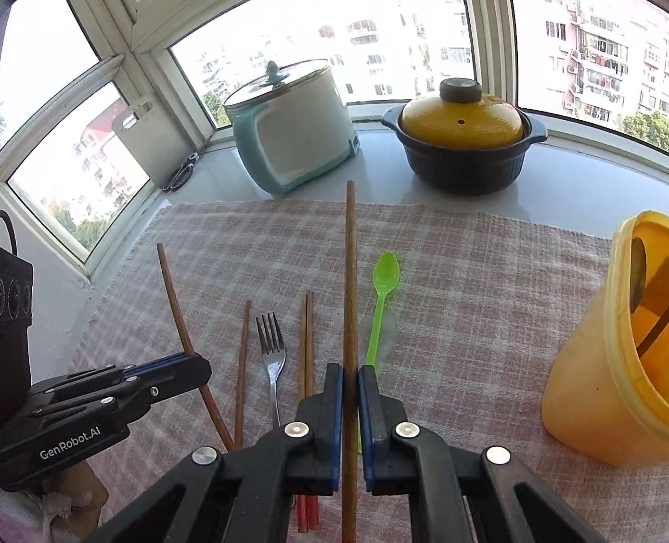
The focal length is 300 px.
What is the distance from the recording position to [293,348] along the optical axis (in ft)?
0.876

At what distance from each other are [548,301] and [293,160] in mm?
345

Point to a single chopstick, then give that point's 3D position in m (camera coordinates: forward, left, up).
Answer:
[241,369], at (0.267, 0.091, -0.094)

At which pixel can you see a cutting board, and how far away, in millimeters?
[148, 143], 567 millimeters

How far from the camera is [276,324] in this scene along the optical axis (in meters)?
0.284

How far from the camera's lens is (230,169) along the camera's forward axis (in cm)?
54.9

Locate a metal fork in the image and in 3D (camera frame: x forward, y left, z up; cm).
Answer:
[272,350], at (27.0, 5.9, -7.4)

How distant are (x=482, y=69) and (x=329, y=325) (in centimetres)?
42.5

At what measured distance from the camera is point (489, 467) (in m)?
0.056

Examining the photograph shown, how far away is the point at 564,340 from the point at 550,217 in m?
0.151

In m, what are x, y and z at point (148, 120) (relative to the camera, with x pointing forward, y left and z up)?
(0.547, 0.449, 0.374)

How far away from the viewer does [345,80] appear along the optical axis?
18.65 inches

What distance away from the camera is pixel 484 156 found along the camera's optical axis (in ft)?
0.822

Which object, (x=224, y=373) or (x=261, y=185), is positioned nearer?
(x=224, y=373)

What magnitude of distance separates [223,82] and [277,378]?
654 mm

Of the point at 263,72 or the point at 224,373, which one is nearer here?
the point at 224,373

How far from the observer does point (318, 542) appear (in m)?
0.155

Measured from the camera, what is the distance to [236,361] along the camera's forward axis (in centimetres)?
27.7

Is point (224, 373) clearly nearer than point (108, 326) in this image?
Yes

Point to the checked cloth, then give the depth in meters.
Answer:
(486, 296), 0.237 meters

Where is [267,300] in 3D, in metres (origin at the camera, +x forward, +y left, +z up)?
(0.310, 0.072, -0.030)

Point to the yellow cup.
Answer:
[631, 369]

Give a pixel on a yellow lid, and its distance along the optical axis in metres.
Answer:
[462,137], 0.254 metres
